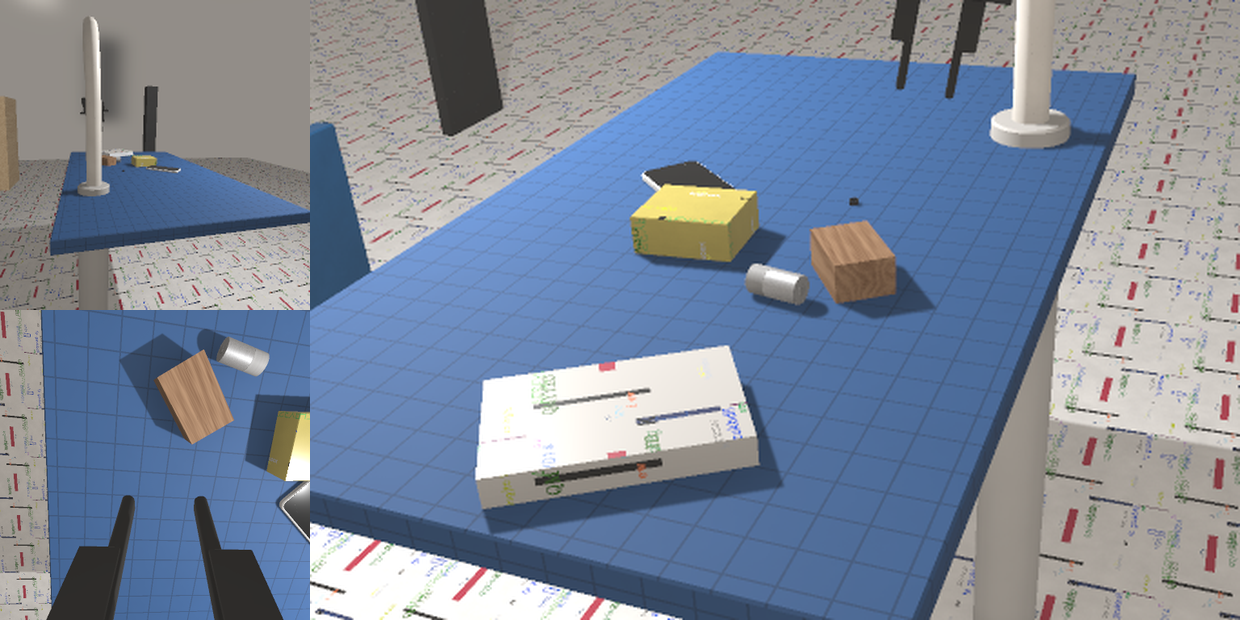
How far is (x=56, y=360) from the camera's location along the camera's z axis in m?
0.237

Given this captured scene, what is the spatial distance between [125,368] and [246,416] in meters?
0.162

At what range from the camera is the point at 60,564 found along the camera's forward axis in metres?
0.313

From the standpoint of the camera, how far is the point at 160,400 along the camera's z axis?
0.860 ft

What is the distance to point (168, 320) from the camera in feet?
0.781

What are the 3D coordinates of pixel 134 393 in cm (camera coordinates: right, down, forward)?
(-2.4, -8.4, 25.6)

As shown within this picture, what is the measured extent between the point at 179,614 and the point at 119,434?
1.047 ft

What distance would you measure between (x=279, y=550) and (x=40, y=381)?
101.2cm

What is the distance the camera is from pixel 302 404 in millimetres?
284

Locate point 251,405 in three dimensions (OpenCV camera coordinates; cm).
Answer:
(12.2, -7.5, 27.7)

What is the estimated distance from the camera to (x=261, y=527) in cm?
33.5

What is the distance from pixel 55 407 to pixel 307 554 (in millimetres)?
439

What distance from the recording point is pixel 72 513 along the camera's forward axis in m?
0.292

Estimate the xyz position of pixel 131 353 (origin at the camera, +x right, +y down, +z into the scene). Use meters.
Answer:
(-0.027, -0.125, 0.243)

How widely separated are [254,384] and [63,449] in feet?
0.817

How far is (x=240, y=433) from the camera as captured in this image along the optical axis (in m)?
0.287

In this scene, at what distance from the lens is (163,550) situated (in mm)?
326

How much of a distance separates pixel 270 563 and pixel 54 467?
36.3 cm

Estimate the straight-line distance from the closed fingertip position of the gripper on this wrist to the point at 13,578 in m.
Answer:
1.434
